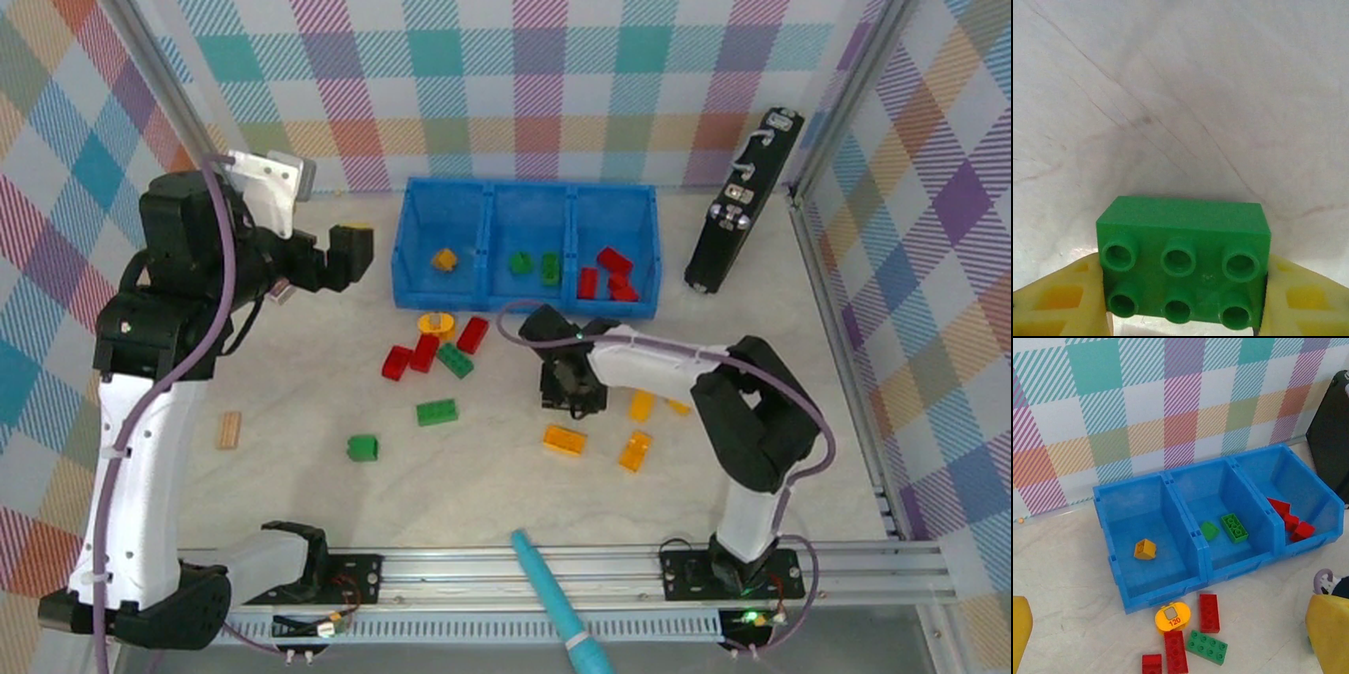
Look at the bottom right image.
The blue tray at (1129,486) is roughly twenty-five centimetres across.
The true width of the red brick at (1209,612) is three centimetres.
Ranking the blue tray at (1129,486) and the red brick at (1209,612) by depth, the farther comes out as the blue tray.
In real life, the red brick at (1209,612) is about seven centimetres long.
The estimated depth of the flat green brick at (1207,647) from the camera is forty-five centimetres.
